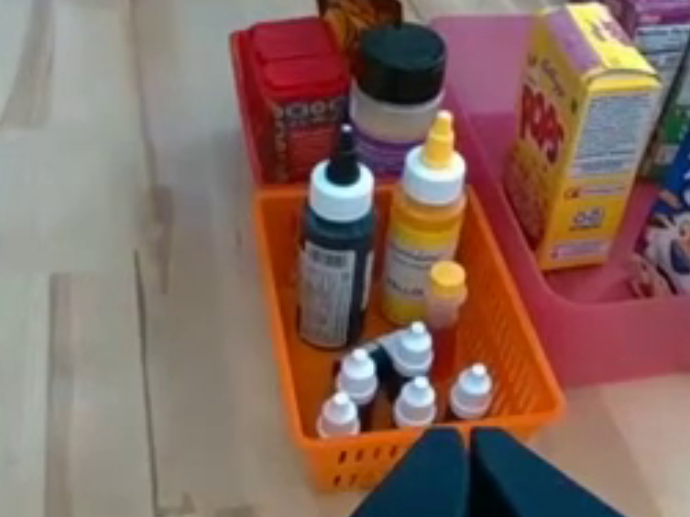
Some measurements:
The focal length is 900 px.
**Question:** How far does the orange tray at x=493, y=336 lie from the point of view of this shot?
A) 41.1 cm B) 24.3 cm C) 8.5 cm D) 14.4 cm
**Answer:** A) 41.1 cm

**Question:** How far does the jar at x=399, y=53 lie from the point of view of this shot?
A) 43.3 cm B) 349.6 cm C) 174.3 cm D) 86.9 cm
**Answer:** A) 43.3 cm

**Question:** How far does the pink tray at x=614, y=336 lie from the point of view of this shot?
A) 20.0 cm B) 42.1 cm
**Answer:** B) 42.1 cm

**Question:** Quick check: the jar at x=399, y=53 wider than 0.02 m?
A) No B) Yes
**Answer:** B) Yes

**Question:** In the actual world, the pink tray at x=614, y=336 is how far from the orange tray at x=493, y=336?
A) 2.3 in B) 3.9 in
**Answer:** A) 2.3 in

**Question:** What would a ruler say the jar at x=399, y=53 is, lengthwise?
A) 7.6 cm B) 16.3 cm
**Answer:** A) 7.6 cm

